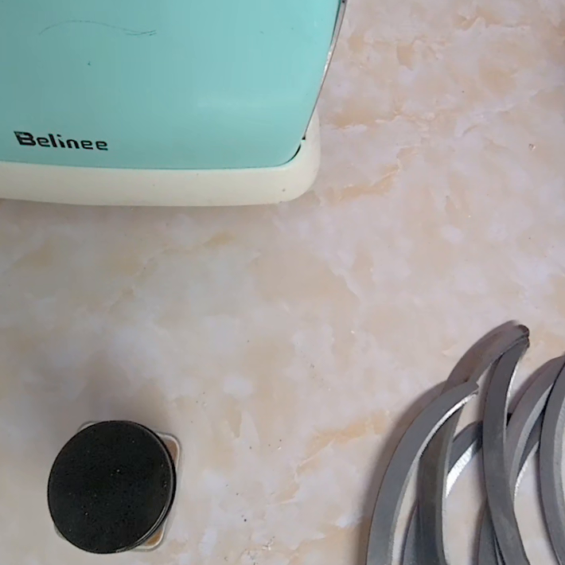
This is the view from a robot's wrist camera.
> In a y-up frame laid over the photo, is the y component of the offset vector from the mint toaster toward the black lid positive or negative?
negative
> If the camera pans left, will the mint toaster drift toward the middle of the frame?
yes
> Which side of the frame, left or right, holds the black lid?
left
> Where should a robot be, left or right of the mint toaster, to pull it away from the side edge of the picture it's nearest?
right
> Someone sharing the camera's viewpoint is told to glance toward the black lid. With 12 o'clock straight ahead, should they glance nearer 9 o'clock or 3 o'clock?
9 o'clock
